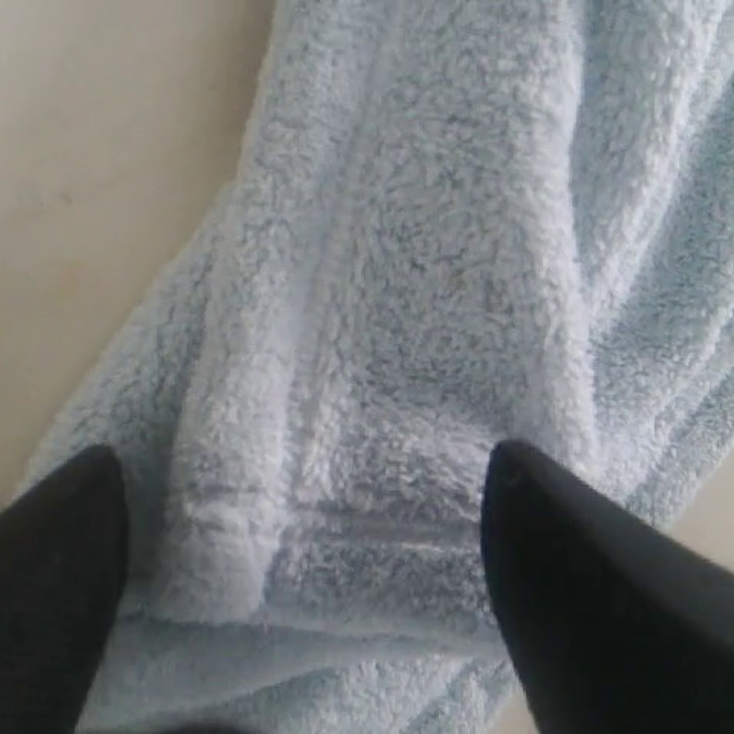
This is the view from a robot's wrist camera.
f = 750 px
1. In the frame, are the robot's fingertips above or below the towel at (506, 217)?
Below.
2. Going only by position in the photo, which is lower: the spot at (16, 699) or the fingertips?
The spot at (16, 699).
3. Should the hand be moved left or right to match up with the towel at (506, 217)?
Right.
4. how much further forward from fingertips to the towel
3.0cm.
